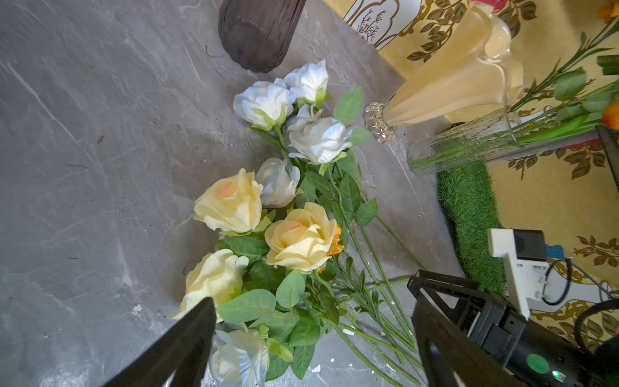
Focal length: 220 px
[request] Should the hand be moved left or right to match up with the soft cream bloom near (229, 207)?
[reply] left
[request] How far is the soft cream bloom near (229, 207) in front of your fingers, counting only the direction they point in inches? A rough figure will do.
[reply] 4 inches
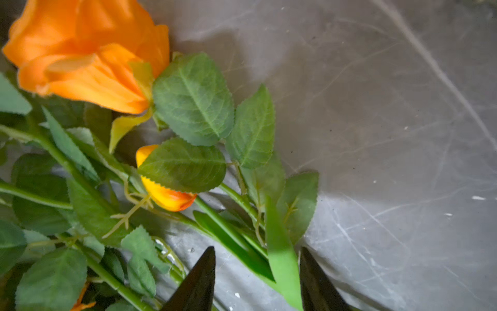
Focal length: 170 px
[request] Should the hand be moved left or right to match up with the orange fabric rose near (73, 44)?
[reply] left
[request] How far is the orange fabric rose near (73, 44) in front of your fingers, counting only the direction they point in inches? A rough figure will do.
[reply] 1 inch
